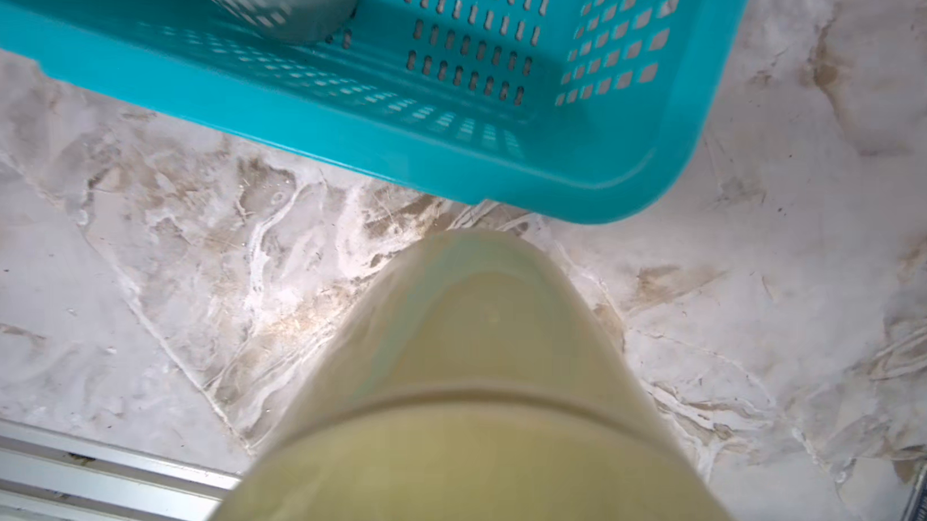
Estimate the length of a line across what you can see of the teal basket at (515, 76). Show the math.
Actual size ~ 20.5 cm
Edge pixels: (46, 72), (720, 72)
Size in the image = 720 - 46 = 674 px
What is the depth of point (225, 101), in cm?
11.7
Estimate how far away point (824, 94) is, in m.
0.22
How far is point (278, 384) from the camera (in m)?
0.25
